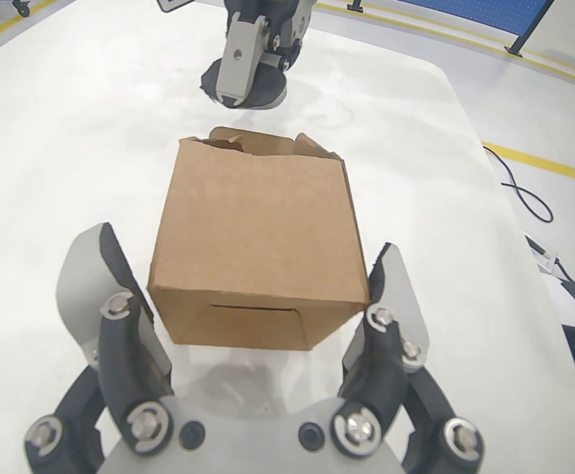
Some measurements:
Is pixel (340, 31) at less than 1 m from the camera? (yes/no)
no
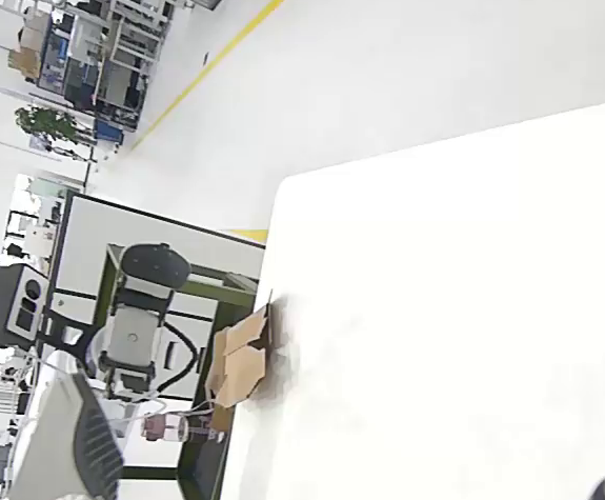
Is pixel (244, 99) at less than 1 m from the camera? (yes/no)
no
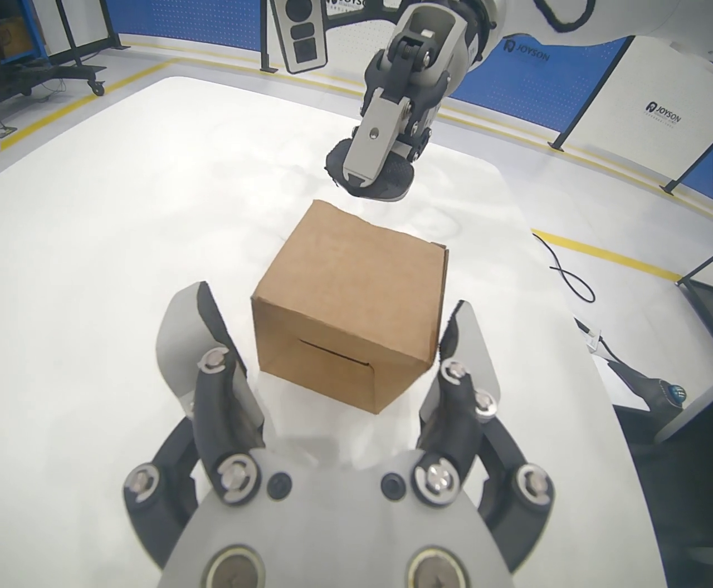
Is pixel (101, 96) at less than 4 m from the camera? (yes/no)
yes
